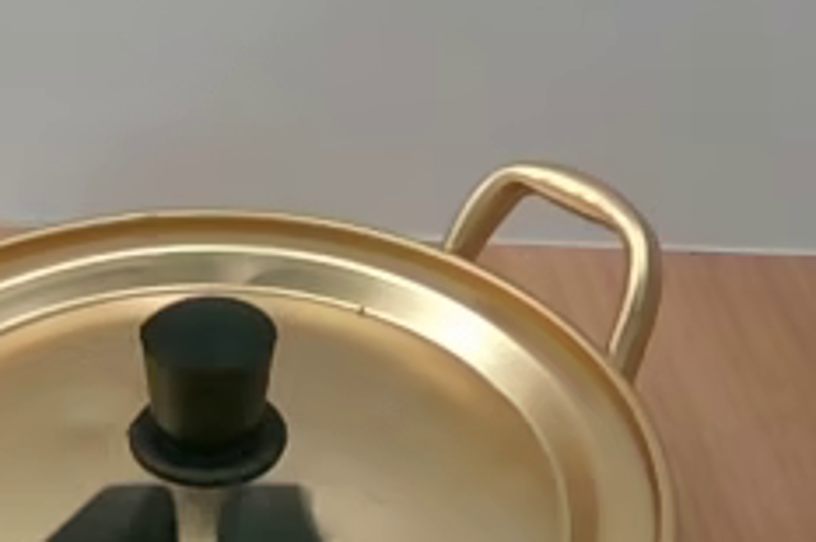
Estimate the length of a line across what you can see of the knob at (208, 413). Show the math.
Physical span: about 3.2 cm
Edge pixels: (208, 298), (208, 487)
Apparent span = 487 - 298 = 189 px
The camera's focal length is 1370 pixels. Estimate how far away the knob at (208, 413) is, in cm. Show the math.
Distance from the camera = focal length * physical span / apparent span = 1370 * 3.2 / 189 = 23.2 cm
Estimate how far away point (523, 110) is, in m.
0.425
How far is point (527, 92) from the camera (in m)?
0.422
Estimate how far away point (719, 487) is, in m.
0.349
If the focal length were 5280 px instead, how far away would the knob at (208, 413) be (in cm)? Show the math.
Distance from the camera = focal length * physical span / apparent span = 5280 * 3.2 / 189 = 89.4 cm
